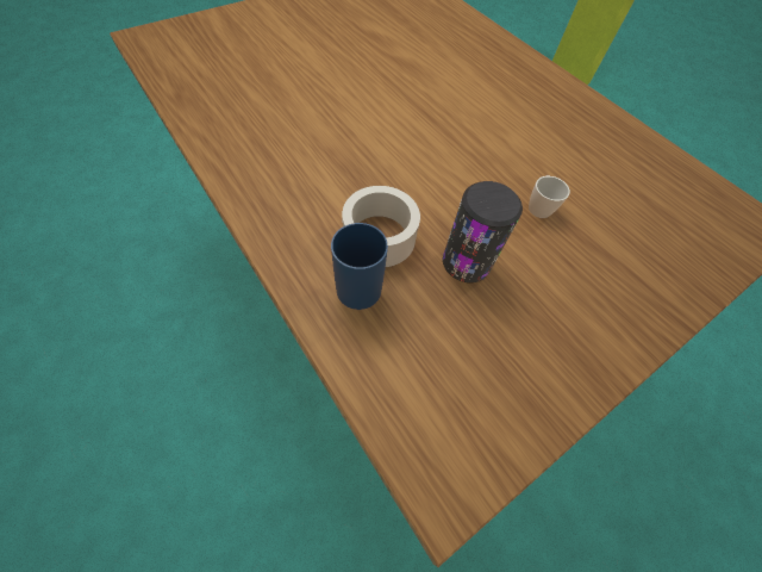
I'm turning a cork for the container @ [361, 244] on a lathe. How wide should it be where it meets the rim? 57 millimetres.
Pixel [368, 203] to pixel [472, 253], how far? 163 millimetres.
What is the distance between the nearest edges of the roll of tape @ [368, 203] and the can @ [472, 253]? 41 millimetres.
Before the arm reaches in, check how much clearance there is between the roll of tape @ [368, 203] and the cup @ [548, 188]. 175 millimetres.
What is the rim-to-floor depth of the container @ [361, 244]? 92 millimetres.
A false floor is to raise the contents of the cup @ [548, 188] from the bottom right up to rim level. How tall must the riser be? 40 millimetres.
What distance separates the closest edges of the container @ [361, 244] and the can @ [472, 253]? 87 millimetres.
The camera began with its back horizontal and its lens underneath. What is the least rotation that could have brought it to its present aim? 31 degrees.
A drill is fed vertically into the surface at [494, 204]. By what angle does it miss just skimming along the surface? 90 degrees.
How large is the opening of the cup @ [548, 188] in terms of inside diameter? 44 millimetres.
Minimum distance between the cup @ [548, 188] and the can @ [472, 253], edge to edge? 104 millimetres.
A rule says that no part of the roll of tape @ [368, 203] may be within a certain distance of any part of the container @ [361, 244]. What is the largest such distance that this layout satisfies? 9 millimetres.
